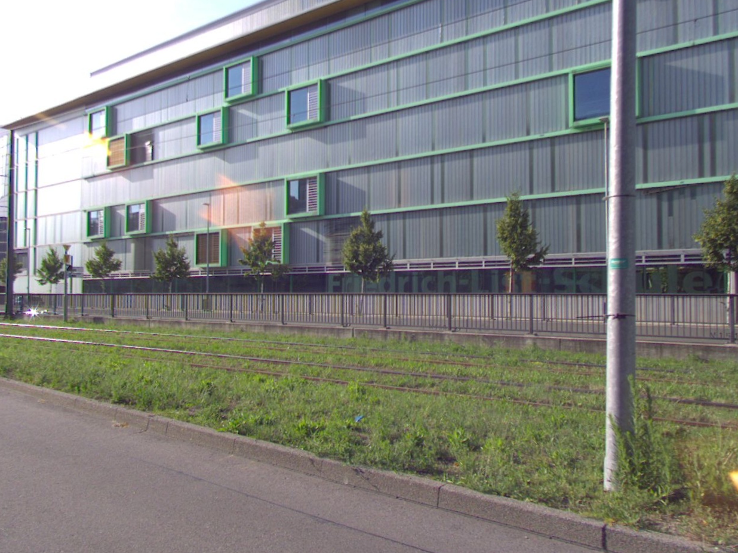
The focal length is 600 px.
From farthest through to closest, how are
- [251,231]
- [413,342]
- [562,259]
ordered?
[251,231]
[562,259]
[413,342]

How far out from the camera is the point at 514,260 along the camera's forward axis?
32.8 meters

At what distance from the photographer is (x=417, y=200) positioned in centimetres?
4196

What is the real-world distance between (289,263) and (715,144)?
2990cm

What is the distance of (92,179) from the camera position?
65257 mm

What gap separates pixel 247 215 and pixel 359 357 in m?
41.3

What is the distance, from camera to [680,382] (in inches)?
363

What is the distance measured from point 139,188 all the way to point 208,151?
35.2 feet

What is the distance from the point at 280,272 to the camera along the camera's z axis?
142ft

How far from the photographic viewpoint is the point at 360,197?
44706mm

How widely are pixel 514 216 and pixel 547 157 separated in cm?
672

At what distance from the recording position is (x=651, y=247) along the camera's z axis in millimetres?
33696

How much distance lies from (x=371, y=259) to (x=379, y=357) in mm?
26489

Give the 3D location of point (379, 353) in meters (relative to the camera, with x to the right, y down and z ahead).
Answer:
(0.20, 1.58, 12.59)

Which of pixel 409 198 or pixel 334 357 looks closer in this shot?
pixel 334 357

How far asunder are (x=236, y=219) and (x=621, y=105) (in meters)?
50.6

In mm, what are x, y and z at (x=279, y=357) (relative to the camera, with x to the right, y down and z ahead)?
(-1821, 1577, 11962)

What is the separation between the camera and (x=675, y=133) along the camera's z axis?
33.2 m

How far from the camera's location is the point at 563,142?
3652cm

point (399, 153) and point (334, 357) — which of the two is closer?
point (334, 357)

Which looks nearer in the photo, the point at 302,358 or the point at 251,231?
the point at 302,358

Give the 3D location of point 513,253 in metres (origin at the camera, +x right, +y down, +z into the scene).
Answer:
(7.41, -1.17, 31.29)

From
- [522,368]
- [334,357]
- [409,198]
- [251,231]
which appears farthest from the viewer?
[251,231]
